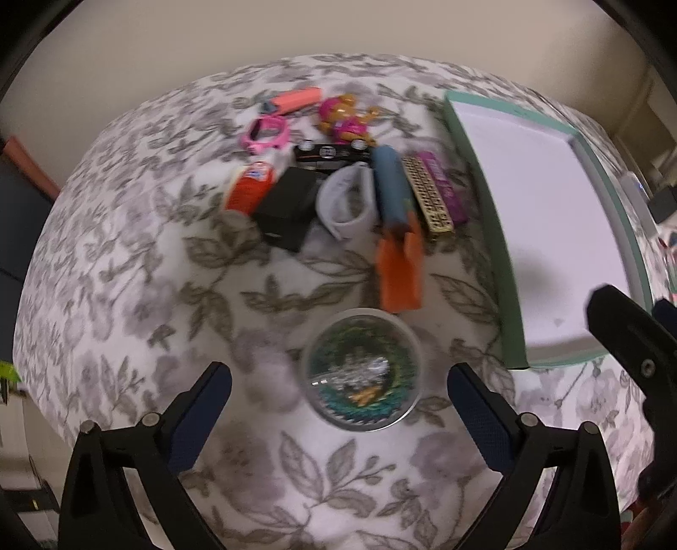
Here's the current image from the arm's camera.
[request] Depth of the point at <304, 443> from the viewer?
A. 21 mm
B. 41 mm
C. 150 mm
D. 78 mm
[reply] C
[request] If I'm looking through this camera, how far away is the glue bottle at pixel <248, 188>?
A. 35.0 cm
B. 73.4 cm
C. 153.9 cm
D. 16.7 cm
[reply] D
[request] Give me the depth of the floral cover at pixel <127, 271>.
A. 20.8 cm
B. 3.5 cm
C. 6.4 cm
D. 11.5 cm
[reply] A
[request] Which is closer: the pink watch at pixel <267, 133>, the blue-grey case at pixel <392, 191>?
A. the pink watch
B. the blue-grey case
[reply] B
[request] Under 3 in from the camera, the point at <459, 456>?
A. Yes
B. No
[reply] B
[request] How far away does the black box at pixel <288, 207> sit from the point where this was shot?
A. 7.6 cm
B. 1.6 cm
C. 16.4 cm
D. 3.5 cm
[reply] C
